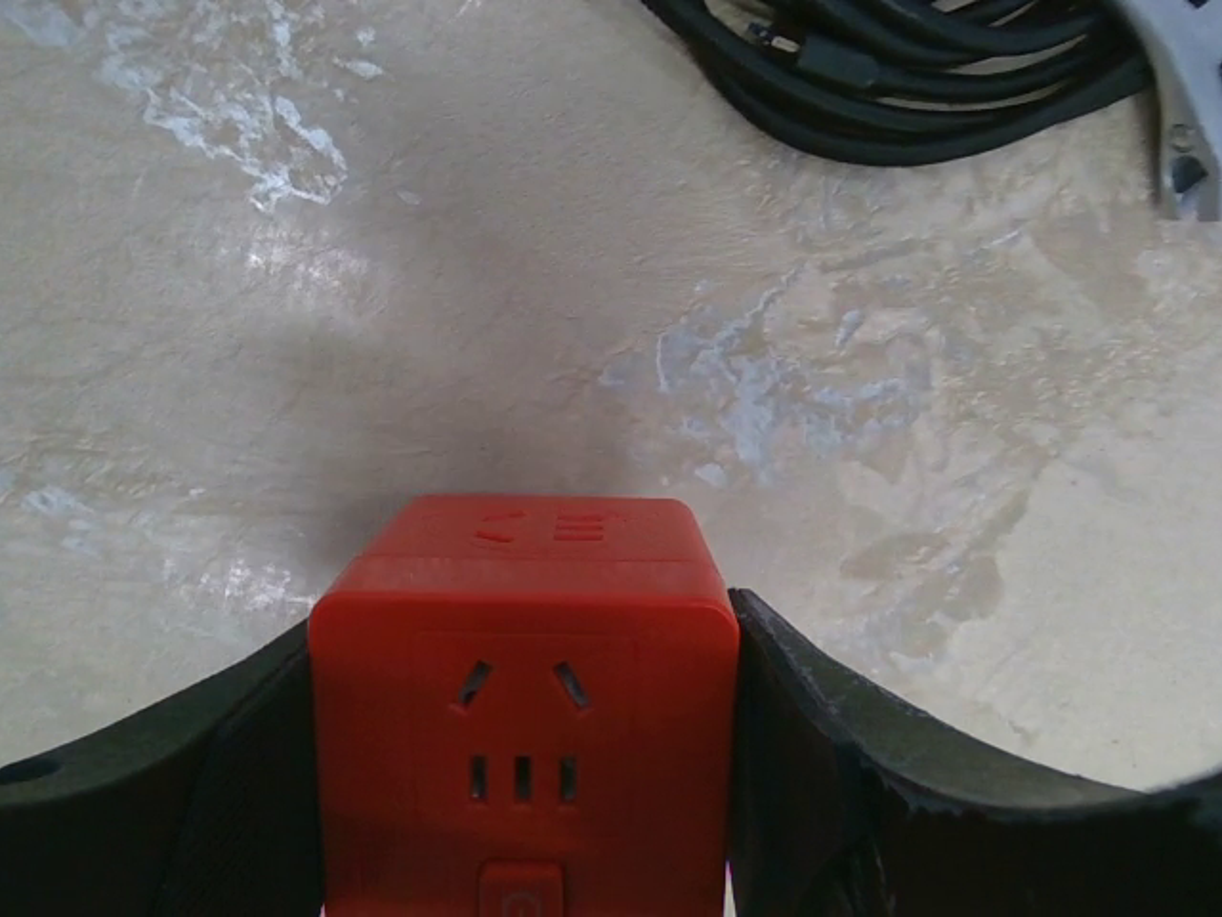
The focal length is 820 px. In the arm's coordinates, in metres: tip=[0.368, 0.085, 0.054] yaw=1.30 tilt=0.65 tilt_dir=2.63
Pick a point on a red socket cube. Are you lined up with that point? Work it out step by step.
Red socket cube: at (522, 726)
Going straight down, the gripper lands at: (548, 600)
Error right in the picture: about -0.009 m
Error up in the picture: about -0.001 m
Picture right, in the arm's axes = (cos(yaw), sin(yaw)) = (cos(1.30), sin(1.30)) = (0.267, 0.964)
Picture up, in the arm's axes = (-sin(yaw), cos(yaw)) = (-0.964, 0.267)
Move = error right * picture right + error up * picture up = -0.009 * (0.267, 0.964) + (-0.001) * (-0.964, 0.267) = (-0.001, -0.009) m
New position = tip + move = (0.368, 0.085) + (-0.001, -0.009) = (0.367, 0.076) m
Length of the move = sqrt((-0.001)^2 + (-0.009)^2) = 0.009 m
Lined up (within 0.02 m)? 0.009 < 0.02, so yes
